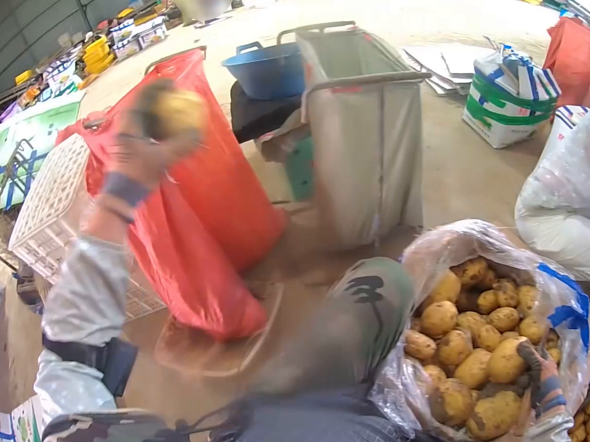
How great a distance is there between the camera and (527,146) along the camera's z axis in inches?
46.18

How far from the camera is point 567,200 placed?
1.996 ft

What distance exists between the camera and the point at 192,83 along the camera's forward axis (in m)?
0.649

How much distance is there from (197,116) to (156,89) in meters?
0.061

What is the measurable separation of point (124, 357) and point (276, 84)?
81.9 centimetres

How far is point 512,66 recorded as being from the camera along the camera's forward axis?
3.166 ft

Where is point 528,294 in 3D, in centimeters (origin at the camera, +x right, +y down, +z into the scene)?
(62.3, 19.5, 59.4)

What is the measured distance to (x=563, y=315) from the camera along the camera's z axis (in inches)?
16.26

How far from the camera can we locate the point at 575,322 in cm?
39.4

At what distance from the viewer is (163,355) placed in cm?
87.1

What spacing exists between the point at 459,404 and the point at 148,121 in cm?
64.7

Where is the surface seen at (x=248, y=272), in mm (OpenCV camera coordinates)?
(-170, 187, 1058)

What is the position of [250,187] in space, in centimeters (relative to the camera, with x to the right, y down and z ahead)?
(-13.0, -10.0, 86.1)

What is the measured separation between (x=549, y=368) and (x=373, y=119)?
0.563 metres

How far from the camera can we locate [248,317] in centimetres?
89.6

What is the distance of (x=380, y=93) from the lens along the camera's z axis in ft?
1.524
